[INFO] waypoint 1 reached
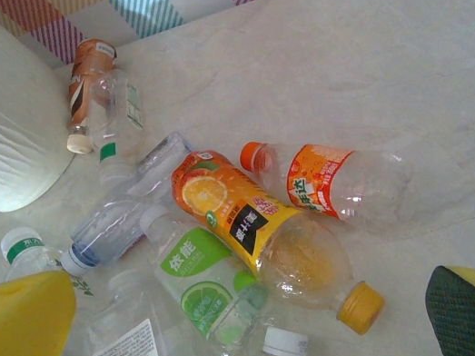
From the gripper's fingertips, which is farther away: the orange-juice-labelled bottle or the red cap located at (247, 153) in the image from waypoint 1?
the red cap
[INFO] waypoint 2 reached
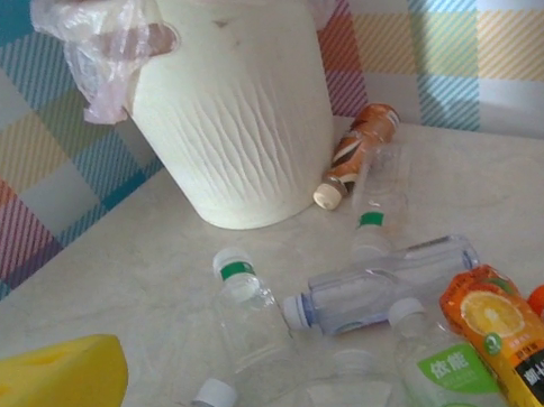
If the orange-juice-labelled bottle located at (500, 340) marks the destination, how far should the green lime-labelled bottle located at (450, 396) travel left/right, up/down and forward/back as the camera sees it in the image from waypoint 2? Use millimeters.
43 mm right; 30 mm up; 23 mm forward
